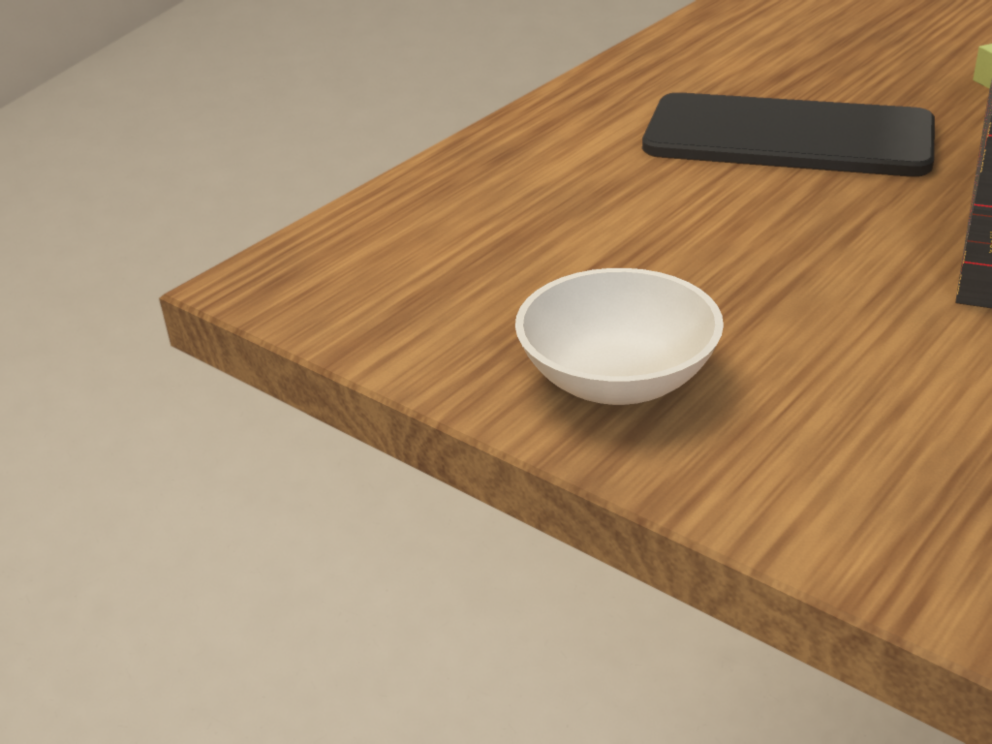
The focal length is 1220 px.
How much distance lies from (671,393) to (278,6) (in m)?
2.96

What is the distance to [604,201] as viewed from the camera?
0.60 metres

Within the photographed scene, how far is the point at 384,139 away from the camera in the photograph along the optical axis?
247.8 cm

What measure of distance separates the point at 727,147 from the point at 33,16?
8.321 feet

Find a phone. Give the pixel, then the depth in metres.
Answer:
[792,134], 0.629 metres

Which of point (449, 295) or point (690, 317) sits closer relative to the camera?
point (690, 317)

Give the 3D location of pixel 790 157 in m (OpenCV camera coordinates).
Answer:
(0.148, -0.108, 0.612)

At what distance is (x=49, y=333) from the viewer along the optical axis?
1.94 m

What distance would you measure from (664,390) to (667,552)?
2.52 inches

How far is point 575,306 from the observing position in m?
0.49

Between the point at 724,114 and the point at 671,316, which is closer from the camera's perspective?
the point at 671,316

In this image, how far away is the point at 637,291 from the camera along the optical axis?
49.3 centimetres

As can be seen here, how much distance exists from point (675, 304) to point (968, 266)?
0.12 metres

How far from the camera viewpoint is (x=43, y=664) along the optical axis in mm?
1373

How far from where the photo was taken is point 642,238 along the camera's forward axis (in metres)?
0.57

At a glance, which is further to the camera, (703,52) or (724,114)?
(703,52)

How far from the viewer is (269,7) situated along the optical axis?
318.8cm

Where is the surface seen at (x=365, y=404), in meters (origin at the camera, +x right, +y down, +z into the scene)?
(-0.052, 0.013, 0.483)
